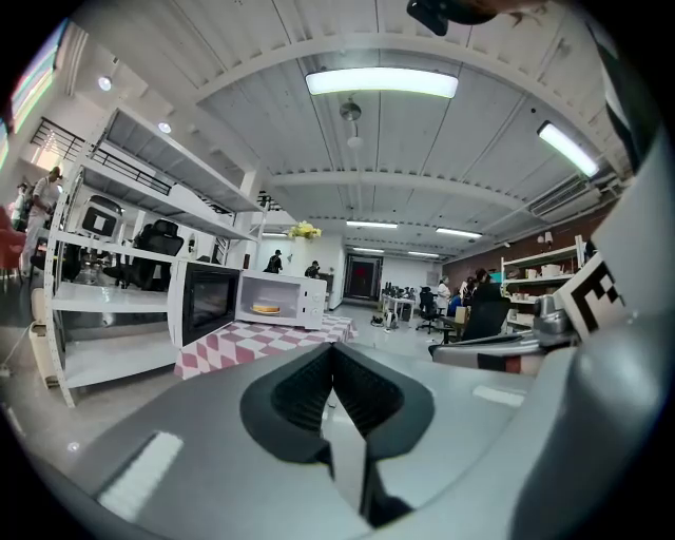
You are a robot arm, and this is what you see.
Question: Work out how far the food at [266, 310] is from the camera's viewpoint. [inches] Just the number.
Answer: 28

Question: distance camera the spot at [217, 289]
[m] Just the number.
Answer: 0.51

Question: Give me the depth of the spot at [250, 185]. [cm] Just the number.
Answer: 219

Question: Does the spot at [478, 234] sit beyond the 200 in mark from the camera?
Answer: No.

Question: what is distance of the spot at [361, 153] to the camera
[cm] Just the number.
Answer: 203

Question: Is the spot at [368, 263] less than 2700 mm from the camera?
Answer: No.

